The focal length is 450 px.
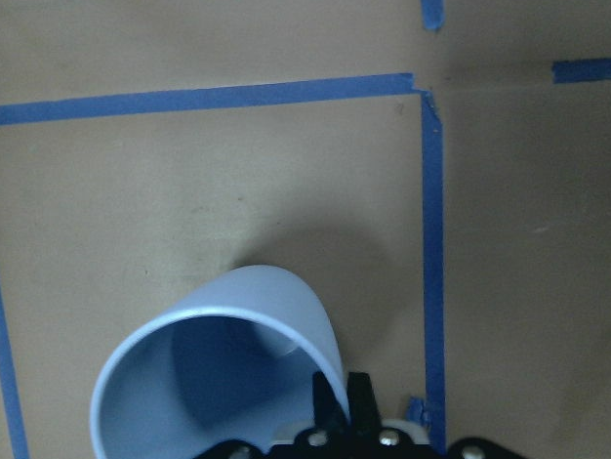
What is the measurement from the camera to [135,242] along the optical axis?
23.9cm

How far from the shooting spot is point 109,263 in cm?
24.2

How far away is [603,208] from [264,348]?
0.183m

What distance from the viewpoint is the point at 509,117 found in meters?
0.212

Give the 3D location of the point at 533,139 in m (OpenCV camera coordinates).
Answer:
(0.108, -0.043, 0.213)

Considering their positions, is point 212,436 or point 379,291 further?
point 379,291

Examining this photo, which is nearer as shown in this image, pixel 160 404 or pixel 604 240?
pixel 160 404

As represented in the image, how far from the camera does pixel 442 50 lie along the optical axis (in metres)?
0.210

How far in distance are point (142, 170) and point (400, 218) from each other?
0.133 m

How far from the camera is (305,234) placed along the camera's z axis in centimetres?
23.0

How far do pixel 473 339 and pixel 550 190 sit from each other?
83mm

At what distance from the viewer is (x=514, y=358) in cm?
23.1

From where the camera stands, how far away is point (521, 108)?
211 mm

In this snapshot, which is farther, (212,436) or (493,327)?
(493,327)

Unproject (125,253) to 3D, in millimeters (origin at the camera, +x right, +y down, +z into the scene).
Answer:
(-95, 13, 240)

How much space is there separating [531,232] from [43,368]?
0.272 metres

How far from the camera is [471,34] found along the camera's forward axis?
207 mm

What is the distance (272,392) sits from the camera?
8.49 inches

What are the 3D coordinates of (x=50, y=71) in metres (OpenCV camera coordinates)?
(-0.128, -0.079, 0.227)

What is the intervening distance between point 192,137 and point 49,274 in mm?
110

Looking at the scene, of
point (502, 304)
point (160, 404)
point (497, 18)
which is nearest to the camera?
point (160, 404)

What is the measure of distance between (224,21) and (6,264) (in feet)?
0.571

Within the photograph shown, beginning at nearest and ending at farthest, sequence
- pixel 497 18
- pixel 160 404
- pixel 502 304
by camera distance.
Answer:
pixel 160 404, pixel 497 18, pixel 502 304
